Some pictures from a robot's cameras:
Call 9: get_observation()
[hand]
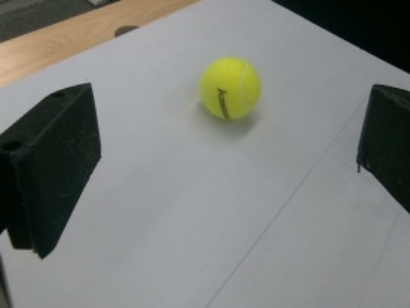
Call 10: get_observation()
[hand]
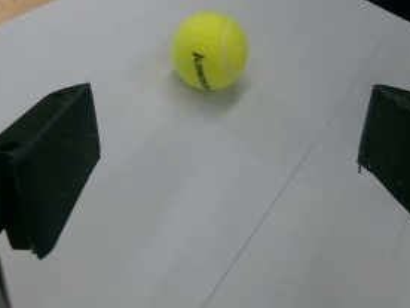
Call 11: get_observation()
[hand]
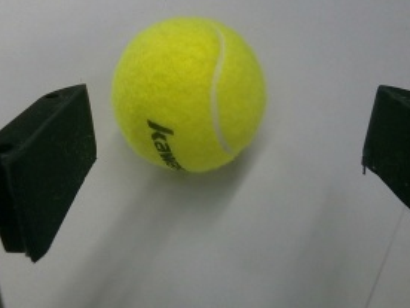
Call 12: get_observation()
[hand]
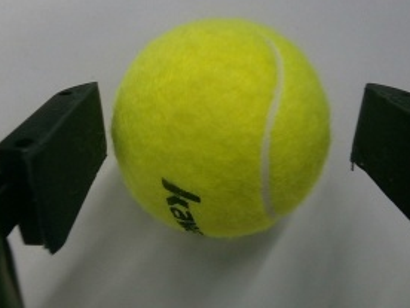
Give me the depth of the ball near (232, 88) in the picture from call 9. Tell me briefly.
Roughly 321 millimeters.
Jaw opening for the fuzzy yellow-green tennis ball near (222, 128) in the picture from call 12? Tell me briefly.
Probably around 52 millimeters.
